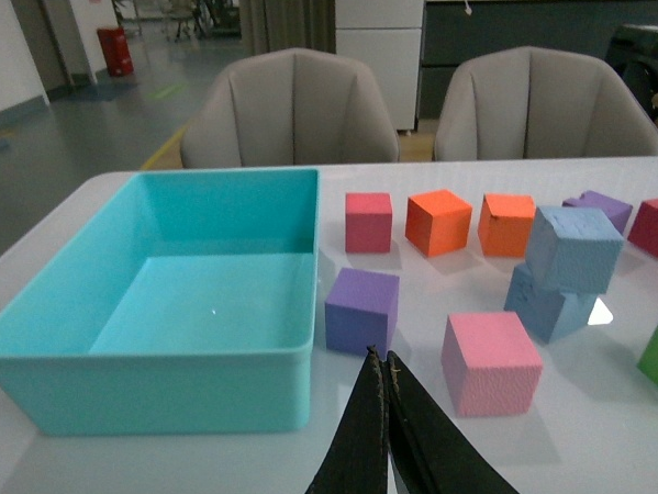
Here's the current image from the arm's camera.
(1) Guess how far pixel (403,411) is from the lens.
A. 3.9 centimeters
B. 7.7 centimeters
Solution: B
(2) Need to know the nearer one: pixel (56,478) or pixel (569,188).
A. pixel (569,188)
B. pixel (56,478)
Solution: B
(3) If I'm looking through this camera, how far away is pixel (88,482)?
A. 32.3 centimeters
B. 55.4 centimeters
C. 95.2 centimeters
Solution: A
(4) Where along the depth axis is pixel (534,363), counting from the camera?
A. 49.8 centimeters
B. 32.7 centimeters
C. 21.4 centimeters
Solution: B
(5) Please report the distance between the lens and pixel (569,194).
A. 72.9 centimeters
B. 279.7 centimeters
C. 142.8 centimeters
D. 547.8 centimeters
Solution: A
(6) Depth estimate for pixel (31,326), please.
A. 76.7 centimeters
B. 167.0 centimeters
C. 35.3 centimeters
Solution: C
(7) In the actual world, pixel (56,478) is how far from pixel (569,194)?
A. 77.7 centimeters
B. 182.6 centimeters
C. 119.1 centimeters
Solution: A
